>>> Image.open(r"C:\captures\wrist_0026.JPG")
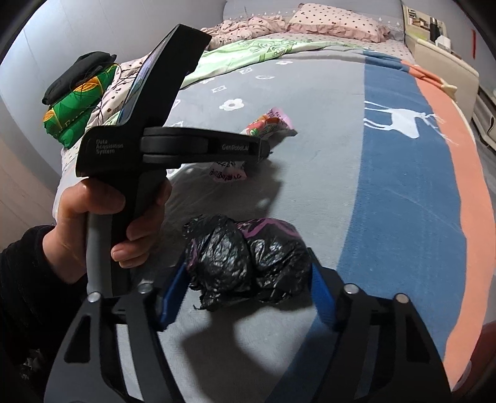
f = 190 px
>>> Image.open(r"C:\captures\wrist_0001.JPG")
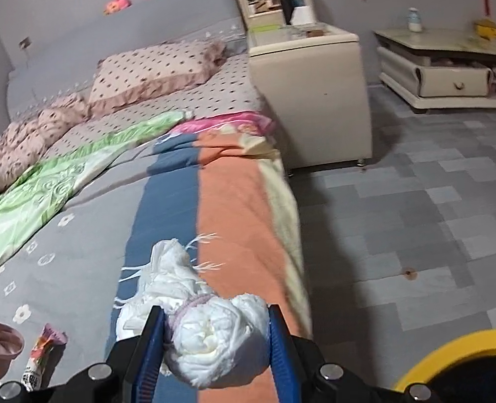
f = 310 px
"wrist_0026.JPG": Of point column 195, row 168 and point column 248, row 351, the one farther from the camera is point column 195, row 168.
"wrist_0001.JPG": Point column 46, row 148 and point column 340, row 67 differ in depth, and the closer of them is point column 340, row 67.
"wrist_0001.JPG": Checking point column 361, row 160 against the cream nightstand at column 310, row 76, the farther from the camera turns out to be point column 361, row 160.
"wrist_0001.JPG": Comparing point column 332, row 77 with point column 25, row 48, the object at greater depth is point column 25, row 48.
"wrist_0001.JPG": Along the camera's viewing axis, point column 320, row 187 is 131.3 cm out.
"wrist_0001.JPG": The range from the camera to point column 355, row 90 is 114.6 cm.
